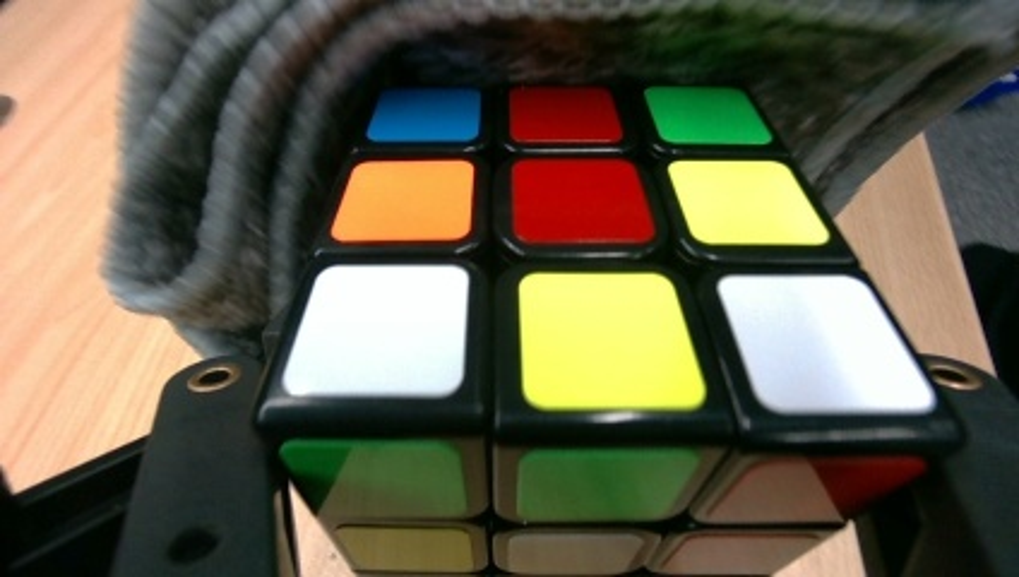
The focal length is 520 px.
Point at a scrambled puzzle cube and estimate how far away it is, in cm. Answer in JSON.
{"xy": [590, 277], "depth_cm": 6.7}
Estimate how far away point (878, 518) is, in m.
0.07
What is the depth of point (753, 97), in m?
0.09
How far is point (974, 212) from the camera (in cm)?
99.9
